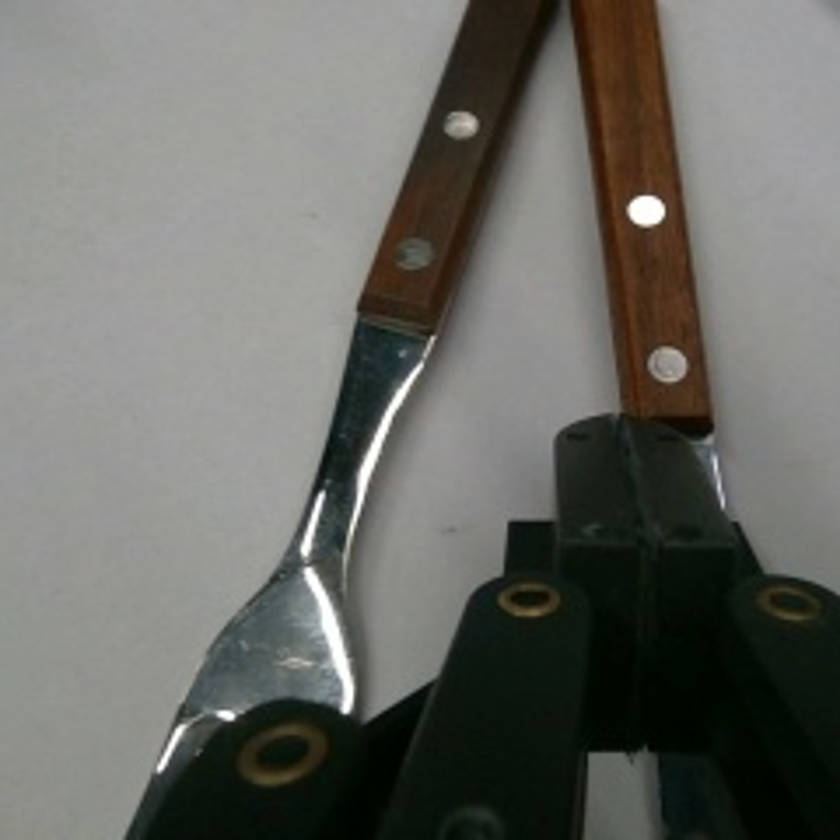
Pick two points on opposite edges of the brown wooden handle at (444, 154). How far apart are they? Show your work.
True span ≈ 1.3 cm
Edges: (418, 145), (491, 170)
Span in pixels = √((491 - 418)² + (170 - 145)²) = 77 px
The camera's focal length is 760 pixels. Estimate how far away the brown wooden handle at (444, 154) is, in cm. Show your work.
Depth = focal length · true span / span in pixels = 760 · 1.3 / 77 = 12.8 cm
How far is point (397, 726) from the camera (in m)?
0.061
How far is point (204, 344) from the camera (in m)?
0.122
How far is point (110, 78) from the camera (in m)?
0.141
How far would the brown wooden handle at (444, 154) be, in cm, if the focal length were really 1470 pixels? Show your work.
Depth = focal length · true span / span in pixels = 1470 · 1.3 / 77 = 24.8 cm
